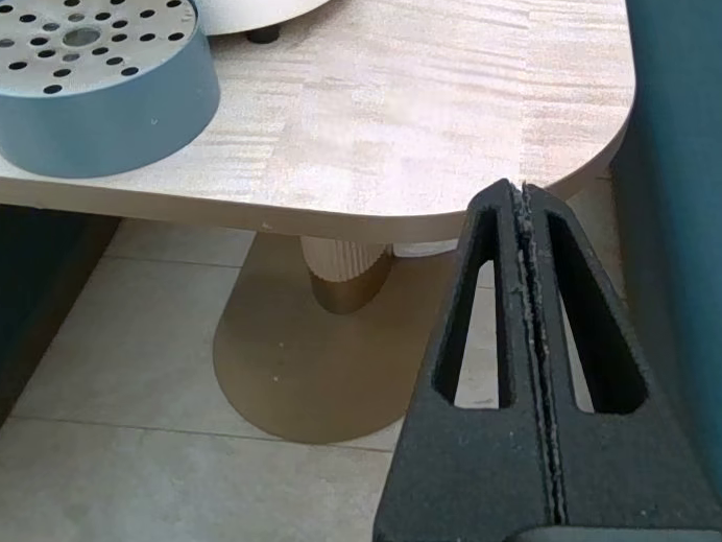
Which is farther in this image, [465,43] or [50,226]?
[50,226]

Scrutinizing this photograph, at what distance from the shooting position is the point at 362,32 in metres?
0.43

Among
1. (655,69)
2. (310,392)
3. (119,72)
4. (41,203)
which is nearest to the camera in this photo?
(119,72)

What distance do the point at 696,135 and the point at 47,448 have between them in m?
0.99

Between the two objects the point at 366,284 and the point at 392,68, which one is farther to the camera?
the point at 366,284

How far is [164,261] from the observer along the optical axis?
4.112ft

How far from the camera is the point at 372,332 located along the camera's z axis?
110.7 cm

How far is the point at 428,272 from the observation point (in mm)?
1172

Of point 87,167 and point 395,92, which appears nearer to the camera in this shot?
point 87,167

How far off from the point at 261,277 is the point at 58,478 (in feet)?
1.38

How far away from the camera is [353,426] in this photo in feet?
3.31

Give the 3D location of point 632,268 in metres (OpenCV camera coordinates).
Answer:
(0.363, -0.002, 0.855)

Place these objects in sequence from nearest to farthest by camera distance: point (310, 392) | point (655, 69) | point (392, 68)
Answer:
point (392, 68), point (655, 69), point (310, 392)

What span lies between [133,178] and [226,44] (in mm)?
127

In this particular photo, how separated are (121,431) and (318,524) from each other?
332mm

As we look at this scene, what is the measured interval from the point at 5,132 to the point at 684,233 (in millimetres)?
631

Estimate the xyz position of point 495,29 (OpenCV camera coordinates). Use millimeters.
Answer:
(88, -157, 422)

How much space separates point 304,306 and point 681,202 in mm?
648

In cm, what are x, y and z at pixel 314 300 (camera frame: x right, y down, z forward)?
(-7.4, 4.9, 116.1)

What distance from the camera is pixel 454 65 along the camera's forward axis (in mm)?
400

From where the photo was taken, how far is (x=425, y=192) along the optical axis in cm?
32.9

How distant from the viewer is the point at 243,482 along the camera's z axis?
3.203 feet

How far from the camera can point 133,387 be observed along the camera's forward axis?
3.586ft
